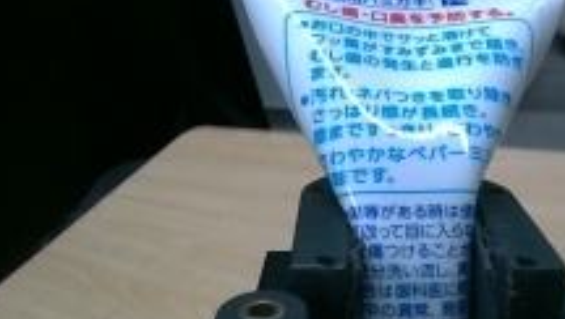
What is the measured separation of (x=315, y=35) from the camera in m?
0.098

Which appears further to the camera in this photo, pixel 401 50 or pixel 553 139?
pixel 553 139

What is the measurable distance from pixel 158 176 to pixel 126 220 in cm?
7.3

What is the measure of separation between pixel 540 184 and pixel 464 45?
37.6cm

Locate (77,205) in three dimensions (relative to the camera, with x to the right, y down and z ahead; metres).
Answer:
(-0.537, 0.123, 1.576)

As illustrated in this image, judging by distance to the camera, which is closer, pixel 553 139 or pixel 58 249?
pixel 58 249

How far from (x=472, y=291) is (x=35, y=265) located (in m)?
0.530

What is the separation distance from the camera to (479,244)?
8.6 centimetres

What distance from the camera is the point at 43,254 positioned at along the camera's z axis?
0.557m

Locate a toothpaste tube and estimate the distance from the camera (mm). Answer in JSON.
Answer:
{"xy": [396, 121], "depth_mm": 91}

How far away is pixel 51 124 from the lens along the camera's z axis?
58.70 inches

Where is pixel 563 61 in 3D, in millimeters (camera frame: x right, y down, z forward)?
(890, -313, 1716)

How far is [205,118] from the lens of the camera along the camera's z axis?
1.676 metres

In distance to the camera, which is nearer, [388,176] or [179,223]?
[388,176]

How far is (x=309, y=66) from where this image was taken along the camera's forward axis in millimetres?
97

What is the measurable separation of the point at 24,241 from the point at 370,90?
153.4 cm

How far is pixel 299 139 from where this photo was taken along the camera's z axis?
600 millimetres

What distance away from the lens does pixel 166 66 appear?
1636 mm
